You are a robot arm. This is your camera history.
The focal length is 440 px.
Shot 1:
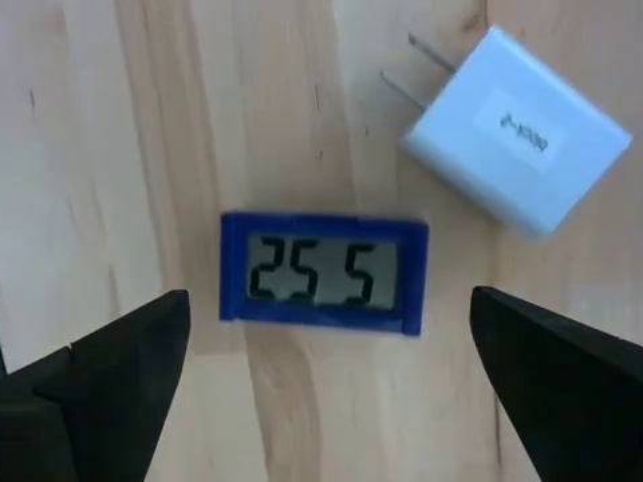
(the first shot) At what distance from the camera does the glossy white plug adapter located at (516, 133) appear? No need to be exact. I'd say 111 millimetres.
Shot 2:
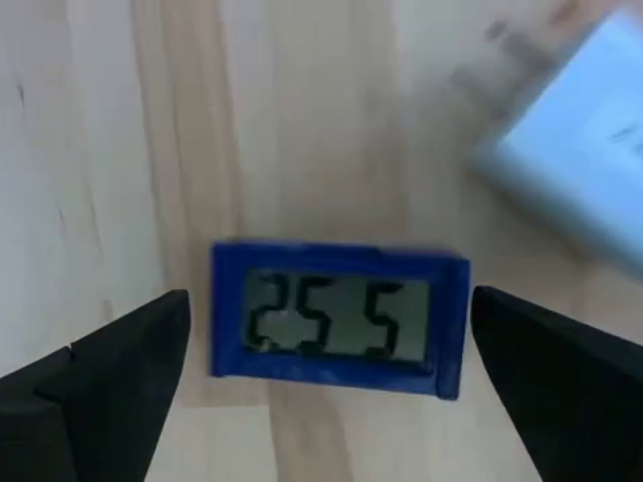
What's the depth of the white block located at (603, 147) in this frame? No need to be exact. Estimated at 87 millimetres.
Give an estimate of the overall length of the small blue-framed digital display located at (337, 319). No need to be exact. I'd say 64 millimetres.
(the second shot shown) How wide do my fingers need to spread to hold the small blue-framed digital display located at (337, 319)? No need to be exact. I'd put it at 36 millimetres.
